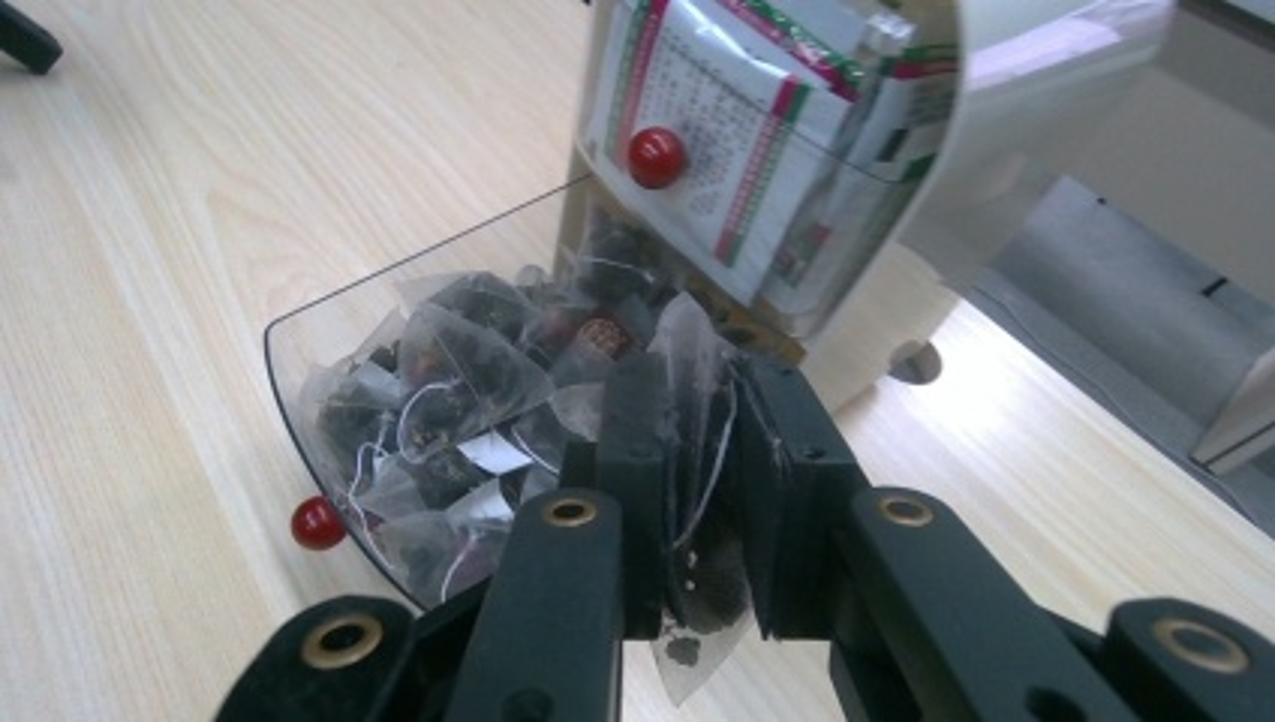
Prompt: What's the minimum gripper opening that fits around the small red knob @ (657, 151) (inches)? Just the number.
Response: 0.6

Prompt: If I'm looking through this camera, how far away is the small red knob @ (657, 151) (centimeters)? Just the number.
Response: 18.4

